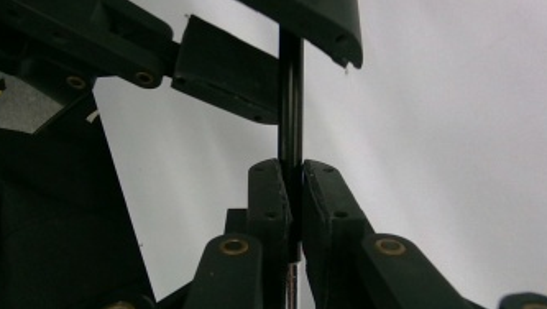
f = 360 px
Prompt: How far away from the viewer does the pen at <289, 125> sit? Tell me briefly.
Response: About 8.8 cm from the camera.

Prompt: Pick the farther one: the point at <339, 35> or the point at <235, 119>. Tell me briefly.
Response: It's the point at <235, 119>.

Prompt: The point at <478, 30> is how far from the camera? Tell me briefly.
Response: Somewhere near 17.1 cm.

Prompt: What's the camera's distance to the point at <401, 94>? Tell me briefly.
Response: Its depth is about 17.5 cm.

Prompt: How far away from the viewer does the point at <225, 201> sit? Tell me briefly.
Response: Maybe 18.7 cm.

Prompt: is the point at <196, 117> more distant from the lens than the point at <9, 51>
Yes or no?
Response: Yes

